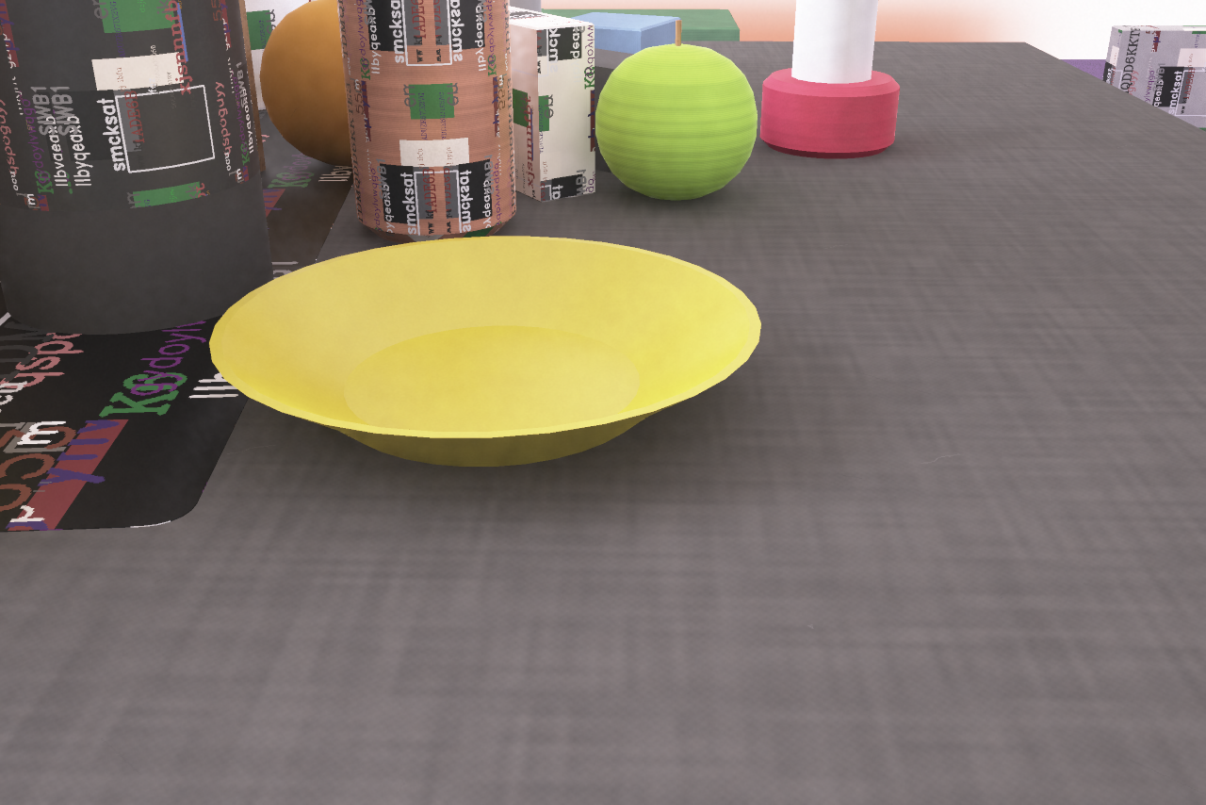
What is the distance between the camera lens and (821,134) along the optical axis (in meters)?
0.573

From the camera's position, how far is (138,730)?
203 millimetres

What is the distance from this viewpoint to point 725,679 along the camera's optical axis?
0.215 m

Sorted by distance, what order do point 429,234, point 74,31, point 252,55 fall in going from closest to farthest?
point 74,31 < point 429,234 < point 252,55

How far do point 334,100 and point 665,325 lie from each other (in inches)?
9.83

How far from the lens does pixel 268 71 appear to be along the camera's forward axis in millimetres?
530

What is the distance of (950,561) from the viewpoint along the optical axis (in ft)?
0.823

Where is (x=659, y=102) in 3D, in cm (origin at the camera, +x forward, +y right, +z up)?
(47.1, 2.3, 12.1)

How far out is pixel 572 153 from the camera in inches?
19.96

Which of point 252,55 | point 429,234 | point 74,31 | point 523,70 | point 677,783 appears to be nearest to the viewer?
point 677,783

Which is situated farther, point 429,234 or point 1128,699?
point 429,234

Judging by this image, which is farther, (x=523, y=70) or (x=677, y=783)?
(x=523, y=70)

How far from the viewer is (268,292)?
0.339 meters

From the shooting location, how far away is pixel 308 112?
0.524 m

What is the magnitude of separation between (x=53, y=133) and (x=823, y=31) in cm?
36.5

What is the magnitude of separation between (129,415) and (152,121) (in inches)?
3.69

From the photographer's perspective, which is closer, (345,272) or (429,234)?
(345,272)

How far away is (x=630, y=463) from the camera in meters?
0.291

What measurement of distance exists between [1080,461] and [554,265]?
0.170m

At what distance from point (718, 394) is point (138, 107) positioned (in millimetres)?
191

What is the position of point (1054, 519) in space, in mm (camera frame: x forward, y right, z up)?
(266, 103, -27)

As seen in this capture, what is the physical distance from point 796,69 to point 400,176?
0.243 meters

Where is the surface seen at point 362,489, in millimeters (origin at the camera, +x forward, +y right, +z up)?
(279, -58, -21)
